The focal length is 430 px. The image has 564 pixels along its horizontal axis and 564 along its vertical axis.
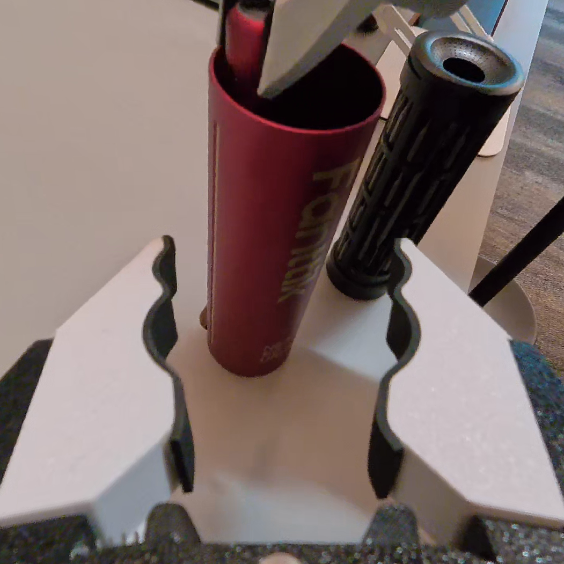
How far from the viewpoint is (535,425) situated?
2.87 inches

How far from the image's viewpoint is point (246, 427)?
275mm

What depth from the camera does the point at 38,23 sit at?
0.477 meters

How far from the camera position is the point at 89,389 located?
0.261ft

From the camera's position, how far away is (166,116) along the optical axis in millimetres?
425

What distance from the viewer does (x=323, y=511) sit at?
25.5 centimetres

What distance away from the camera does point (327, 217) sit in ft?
0.551

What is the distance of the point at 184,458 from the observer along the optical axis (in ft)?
0.240

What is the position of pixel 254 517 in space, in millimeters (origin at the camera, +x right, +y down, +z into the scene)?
(-16, 136, 248)

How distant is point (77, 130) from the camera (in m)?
0.397
